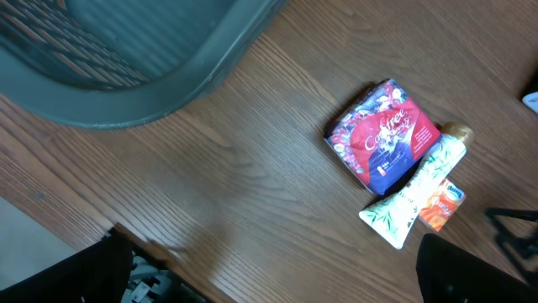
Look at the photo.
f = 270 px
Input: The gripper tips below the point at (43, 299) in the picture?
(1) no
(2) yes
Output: (1)
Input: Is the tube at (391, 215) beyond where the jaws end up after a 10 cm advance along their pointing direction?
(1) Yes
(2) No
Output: (1)
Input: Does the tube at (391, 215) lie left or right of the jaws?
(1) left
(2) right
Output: (2)
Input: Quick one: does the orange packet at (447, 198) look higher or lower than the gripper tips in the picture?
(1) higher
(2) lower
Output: (1)
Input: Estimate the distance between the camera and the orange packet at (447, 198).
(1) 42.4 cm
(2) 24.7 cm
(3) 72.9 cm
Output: (1)
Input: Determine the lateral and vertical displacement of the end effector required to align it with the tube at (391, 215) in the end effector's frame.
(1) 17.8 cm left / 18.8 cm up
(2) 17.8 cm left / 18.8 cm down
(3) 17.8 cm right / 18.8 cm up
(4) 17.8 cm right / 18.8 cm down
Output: (4)
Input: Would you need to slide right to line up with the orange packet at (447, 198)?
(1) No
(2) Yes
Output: (2)
